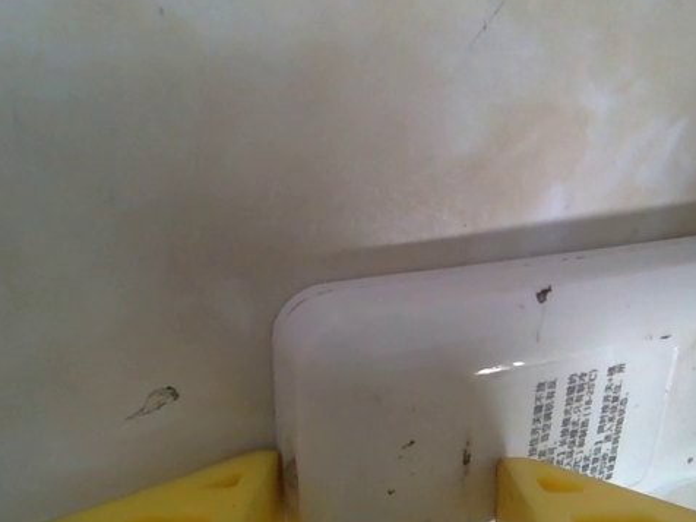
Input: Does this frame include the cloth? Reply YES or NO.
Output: NO
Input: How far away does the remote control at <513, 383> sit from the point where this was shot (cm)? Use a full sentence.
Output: The scene depth at the remote control at <513, 383> is 8.4 centimeters.
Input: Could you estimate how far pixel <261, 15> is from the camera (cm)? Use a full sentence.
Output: In camera coordinates, pixel <261, 15> has a depth of 7.4 centimeters.
